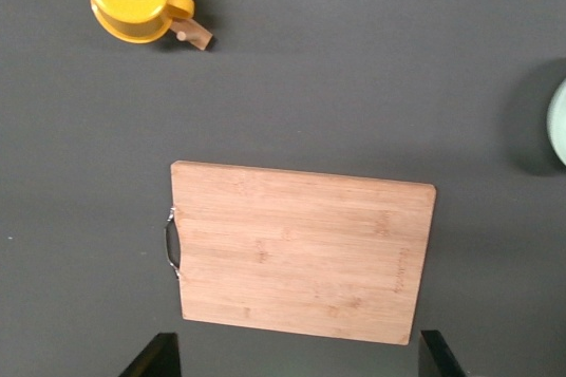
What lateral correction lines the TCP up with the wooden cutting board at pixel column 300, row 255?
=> About 2.5 cm to the left.
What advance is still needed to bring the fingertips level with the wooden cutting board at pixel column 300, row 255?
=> Approximately 37.7 cm.
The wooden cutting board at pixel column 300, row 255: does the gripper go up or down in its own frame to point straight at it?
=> Move down.
